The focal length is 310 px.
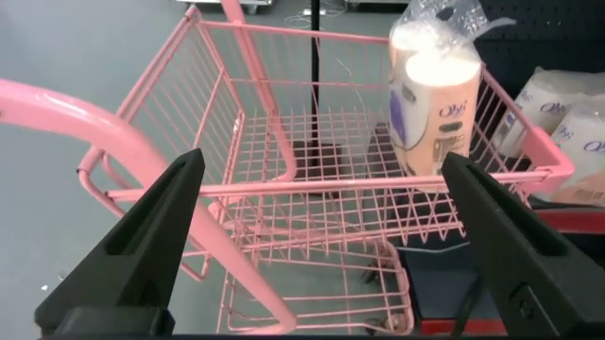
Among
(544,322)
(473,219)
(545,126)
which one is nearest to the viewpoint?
(544,322)

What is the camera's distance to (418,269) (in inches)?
34.47

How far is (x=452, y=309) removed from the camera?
0.80 metres

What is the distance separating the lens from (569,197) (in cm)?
51.8

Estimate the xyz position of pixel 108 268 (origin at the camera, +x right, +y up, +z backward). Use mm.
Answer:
(-47, -22, -75)

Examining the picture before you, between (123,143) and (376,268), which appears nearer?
(123,143)

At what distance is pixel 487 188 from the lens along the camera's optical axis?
0.11 m

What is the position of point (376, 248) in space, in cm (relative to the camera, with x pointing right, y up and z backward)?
(21.6, -21.0, -89.6)

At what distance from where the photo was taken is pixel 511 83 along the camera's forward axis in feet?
2.19

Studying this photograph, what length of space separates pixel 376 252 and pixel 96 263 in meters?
0.89

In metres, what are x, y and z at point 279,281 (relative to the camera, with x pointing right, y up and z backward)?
(-0.063, -0.301, -0.882)

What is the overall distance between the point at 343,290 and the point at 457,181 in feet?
2.68

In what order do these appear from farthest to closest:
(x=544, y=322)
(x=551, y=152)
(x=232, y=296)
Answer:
1. (x=232, y=296)
2. (x=551, y=152)
3. (x=544, y=322)

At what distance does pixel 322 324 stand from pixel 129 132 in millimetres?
737

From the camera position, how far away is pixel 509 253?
8.6 cm

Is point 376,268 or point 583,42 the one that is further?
point 376,268

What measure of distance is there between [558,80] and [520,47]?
0.491ft

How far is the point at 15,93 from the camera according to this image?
0.19m

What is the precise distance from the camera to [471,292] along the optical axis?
829 millimetres

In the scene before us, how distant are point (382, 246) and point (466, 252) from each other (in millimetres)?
247

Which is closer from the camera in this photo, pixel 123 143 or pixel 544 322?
pixel 544 322

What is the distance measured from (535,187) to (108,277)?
15.12 inches

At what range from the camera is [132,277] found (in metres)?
0.07
